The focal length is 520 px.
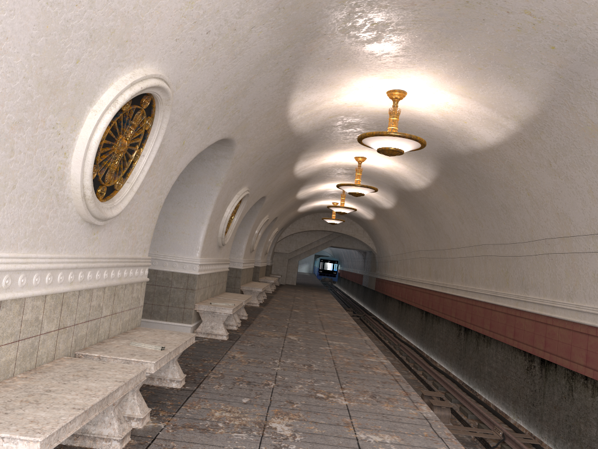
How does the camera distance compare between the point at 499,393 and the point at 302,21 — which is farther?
the point at 499,393

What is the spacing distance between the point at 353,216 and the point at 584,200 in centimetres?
1840

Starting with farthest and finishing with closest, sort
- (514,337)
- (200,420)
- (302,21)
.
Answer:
(514,337) → (302,21) → (200,420)

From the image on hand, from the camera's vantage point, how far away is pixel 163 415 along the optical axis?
421 centimetres

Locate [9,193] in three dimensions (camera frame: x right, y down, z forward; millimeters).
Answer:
(-1546, -163, 2761)

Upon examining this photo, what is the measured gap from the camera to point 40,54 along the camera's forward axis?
102 inches

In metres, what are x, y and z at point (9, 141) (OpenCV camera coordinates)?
(-1.47, -0.42, 2.63)

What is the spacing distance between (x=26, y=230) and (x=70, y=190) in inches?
19.4

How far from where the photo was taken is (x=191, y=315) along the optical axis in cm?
811

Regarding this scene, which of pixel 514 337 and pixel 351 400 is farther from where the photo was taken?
pixel 514 337

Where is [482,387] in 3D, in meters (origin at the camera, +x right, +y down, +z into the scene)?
(3.86, 3.42, 10.89)

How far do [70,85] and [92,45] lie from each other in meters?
0.26

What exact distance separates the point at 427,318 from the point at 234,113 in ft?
39.2

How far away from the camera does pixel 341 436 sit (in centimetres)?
422

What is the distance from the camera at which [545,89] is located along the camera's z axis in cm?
594

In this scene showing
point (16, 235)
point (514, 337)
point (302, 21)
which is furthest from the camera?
point (514, 337)

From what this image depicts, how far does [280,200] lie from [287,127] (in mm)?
7269

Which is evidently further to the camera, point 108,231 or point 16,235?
point 108,231

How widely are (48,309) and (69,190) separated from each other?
0.79 m

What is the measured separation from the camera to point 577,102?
225 inches

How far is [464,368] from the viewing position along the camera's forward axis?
12164mm

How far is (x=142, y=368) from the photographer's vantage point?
362 centimetres

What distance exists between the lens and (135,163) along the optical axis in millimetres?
4318
